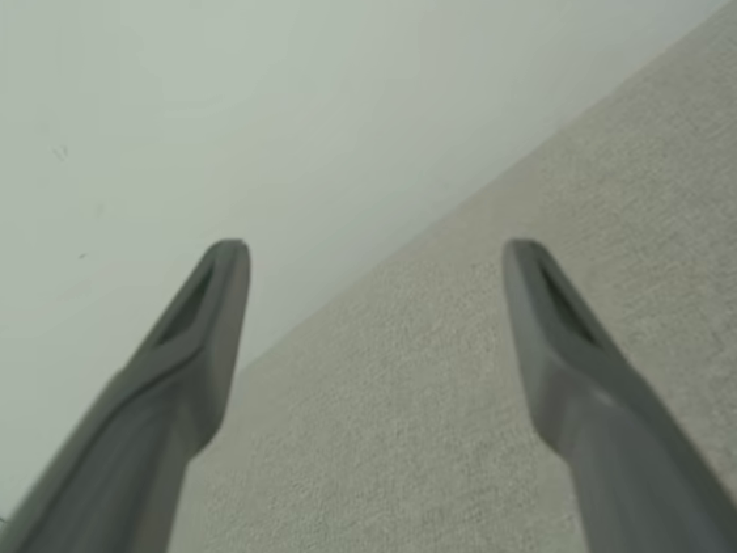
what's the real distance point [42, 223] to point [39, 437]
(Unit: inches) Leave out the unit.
15.8

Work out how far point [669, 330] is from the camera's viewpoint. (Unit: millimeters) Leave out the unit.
246

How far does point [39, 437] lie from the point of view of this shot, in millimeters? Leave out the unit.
979

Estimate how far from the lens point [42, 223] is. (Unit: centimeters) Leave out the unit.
74.3

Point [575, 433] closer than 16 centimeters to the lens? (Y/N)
Y.

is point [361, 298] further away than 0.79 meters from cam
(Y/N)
N.

